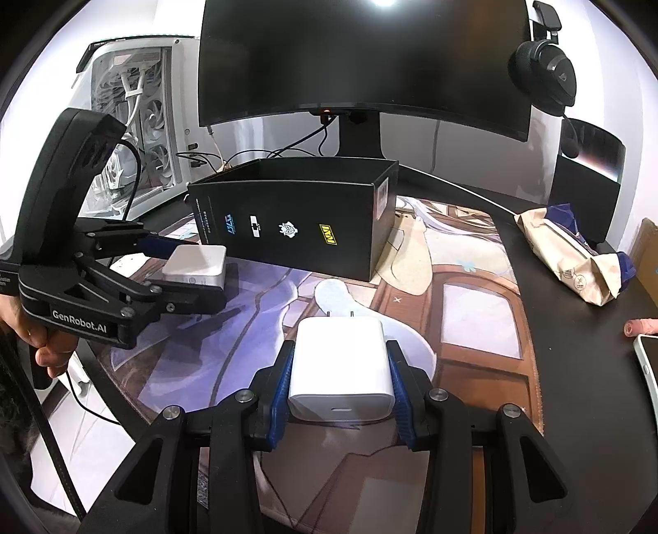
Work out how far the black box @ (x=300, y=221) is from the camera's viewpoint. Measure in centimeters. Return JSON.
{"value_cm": 18}

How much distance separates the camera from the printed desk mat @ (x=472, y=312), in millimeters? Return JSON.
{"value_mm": 158}

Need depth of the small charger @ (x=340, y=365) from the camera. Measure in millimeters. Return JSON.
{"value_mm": 97}

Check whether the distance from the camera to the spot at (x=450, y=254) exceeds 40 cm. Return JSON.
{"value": false}

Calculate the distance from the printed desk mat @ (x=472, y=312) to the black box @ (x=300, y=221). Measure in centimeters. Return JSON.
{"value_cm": 14}

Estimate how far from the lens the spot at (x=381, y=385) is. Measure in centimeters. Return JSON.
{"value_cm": 9}

